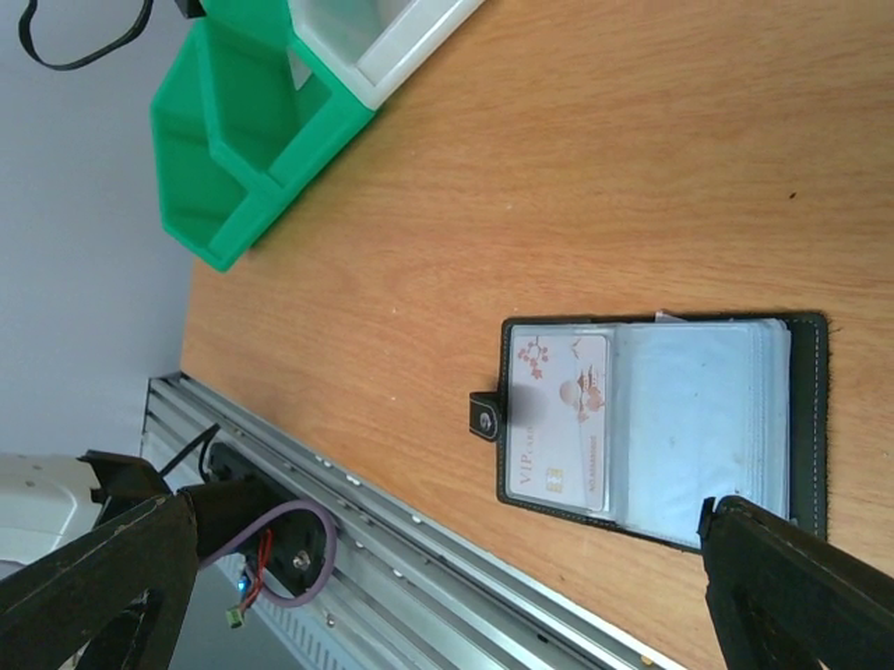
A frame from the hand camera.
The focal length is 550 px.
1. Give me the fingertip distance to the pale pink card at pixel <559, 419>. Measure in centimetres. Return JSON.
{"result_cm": 19.5}
